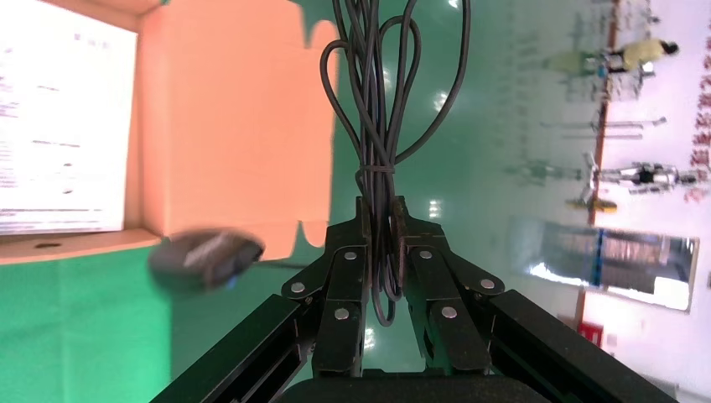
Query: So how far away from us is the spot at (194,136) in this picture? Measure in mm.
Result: Estimated at 408 mm.
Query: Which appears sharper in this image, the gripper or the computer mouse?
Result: The gripper; the mouse is blurred.
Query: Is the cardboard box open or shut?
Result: The cardboard box is open.
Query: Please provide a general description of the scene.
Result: A black gripper holds a bundled dark cable, and a dark computer mouse appears near an open cardboard box with a printed white sheet inside. The surroundings include green surfaces, and the background shows a pale wall with red lettering, a person and a humanoid-looking figure. The room appears turned on its side in the image.
